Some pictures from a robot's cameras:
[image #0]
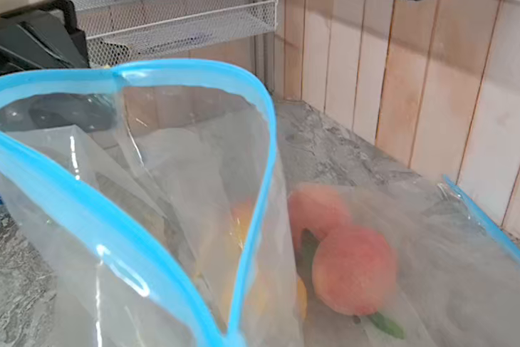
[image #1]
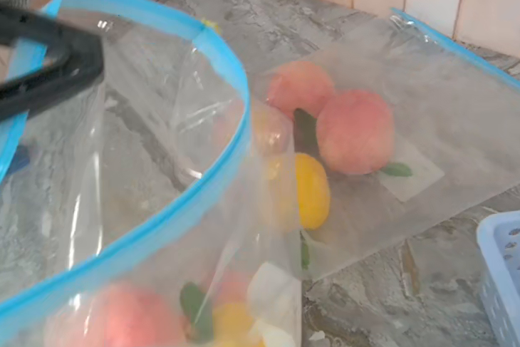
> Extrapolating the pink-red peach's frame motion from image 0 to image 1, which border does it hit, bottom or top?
top
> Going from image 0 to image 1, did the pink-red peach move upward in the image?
yes
